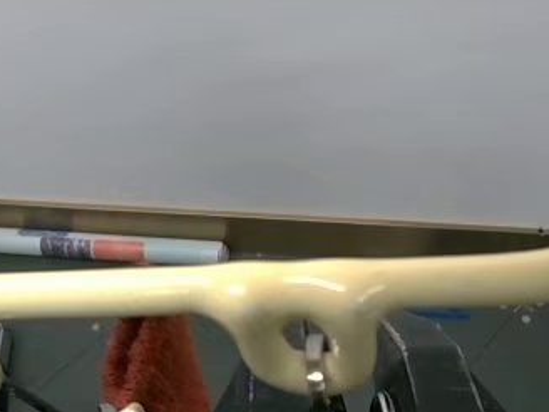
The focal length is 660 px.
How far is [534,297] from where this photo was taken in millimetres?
67

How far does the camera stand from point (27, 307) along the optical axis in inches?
2.79

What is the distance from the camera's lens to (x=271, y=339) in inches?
2.80

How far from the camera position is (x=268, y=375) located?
7.2 centimetres

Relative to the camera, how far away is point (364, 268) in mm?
71

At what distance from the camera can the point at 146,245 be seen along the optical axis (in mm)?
1109

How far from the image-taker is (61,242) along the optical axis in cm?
112.0
